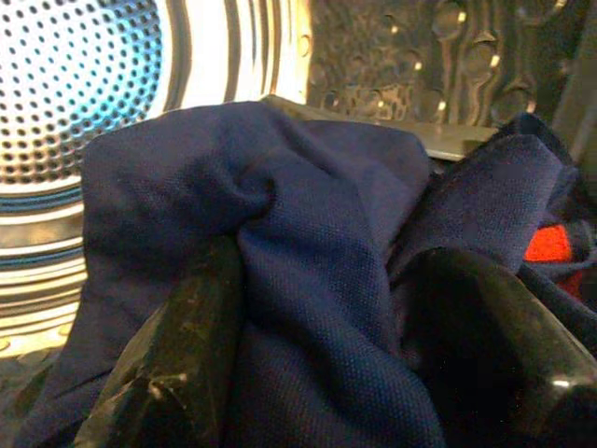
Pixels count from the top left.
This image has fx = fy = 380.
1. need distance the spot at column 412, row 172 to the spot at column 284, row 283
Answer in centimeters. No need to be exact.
Looks like 6 cm.
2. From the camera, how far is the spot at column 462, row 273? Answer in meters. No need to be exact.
It's 0.08 m away.
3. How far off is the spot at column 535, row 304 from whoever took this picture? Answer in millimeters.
Maybe 69 mm.
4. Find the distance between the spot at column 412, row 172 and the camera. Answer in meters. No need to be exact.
Looks like 0.12 m.
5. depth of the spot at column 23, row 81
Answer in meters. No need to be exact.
Maybe 0.41 m.
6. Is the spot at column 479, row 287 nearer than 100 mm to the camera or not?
Yes
